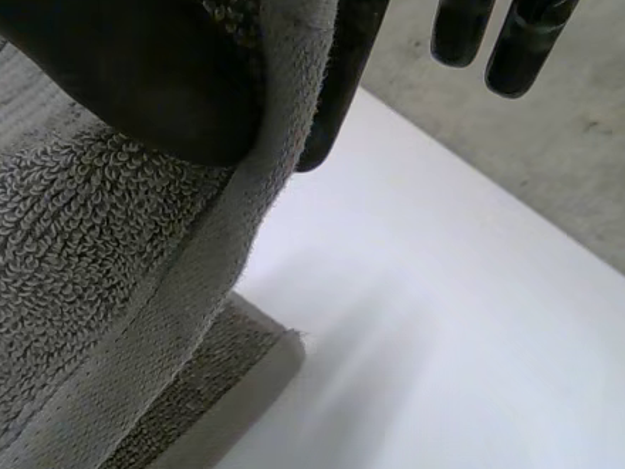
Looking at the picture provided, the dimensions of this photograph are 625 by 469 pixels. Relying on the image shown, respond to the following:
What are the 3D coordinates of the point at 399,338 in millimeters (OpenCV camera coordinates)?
(62, 74, 402)

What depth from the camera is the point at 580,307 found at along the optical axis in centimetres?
52.9

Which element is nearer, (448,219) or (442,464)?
(442,464)

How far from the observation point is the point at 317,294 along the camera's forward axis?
396mm

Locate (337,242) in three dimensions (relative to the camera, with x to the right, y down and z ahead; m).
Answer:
(0.019, 0.006, 0.445)

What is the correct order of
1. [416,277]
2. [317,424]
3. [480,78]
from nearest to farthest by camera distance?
[317,424], [416,277], [480,78]

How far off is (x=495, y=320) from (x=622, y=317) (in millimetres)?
173

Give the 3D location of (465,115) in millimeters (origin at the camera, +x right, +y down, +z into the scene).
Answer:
(170, -132, 626)

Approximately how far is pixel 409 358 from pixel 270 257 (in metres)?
0.120

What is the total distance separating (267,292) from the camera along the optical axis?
379mm

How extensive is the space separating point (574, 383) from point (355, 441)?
0.219 m

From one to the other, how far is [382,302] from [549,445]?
154 mm

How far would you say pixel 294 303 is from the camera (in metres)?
0.381

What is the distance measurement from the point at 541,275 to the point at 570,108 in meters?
0.177

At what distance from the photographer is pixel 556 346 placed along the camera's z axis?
479 mm

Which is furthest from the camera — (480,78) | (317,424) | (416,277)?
(480,78)

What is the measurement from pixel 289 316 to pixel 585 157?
1.278 feet

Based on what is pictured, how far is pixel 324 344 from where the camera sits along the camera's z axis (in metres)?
0.371

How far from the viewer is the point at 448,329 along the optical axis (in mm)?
431

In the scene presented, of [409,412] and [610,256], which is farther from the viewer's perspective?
[610,256]

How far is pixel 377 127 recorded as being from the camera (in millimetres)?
604

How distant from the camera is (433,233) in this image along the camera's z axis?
0.510 metres

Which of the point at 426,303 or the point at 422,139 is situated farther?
the point at 422,139
